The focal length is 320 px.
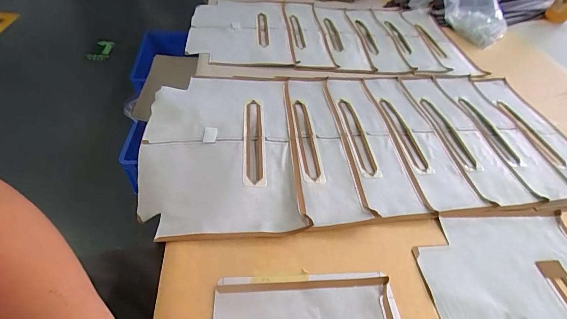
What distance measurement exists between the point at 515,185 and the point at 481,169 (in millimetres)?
49

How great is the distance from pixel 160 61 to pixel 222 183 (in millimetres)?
1410

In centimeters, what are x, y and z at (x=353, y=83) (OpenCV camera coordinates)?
(14.1, -15.4, 64.9)

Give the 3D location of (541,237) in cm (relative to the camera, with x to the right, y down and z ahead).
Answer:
(34.8, 10.5, 42.9)

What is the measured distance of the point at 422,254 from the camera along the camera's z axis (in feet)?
1.29

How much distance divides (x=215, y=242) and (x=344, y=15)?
29.32 inches

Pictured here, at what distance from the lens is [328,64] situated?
687 millimetres

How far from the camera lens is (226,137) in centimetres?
49.5

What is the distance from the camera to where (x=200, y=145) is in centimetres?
48.5

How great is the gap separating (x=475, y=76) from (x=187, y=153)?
633 mm

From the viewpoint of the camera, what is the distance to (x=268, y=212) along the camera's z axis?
41.0 cm

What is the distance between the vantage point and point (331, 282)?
357mm

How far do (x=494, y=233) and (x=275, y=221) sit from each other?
29.1 centimetres

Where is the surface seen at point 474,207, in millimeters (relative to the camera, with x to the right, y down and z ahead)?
(269, 67, 448)

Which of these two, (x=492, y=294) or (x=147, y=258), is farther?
(x=147, y=258)

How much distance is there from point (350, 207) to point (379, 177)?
7.9 centimetres

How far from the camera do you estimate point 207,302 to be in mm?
330

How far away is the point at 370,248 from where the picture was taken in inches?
15.35

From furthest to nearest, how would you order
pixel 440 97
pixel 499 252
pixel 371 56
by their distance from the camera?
1. pixel 371 56
2. pixel 440 97
3. pixel 499 252

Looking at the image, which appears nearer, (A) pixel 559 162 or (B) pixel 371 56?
(A) pixel 559 162

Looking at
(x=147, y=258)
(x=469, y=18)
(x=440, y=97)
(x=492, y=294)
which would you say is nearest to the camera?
(x=492, y=294)

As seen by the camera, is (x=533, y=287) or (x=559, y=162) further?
(x=559, y=162)

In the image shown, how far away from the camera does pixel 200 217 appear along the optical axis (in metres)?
0.39
